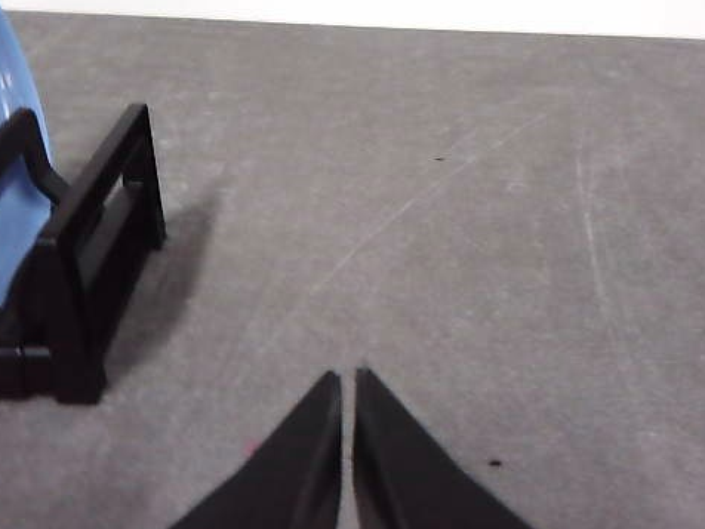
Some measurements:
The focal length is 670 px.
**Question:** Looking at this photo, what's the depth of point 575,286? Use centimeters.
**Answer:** ~34.6 cm

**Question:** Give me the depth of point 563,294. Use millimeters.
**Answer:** ~341 mm

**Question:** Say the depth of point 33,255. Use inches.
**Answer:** ~9.0 in

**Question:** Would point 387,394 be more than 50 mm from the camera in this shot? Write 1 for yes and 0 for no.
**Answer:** 1

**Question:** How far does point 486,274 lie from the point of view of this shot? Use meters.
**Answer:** ~0.351 m

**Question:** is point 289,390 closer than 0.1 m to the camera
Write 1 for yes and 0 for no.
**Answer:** 0

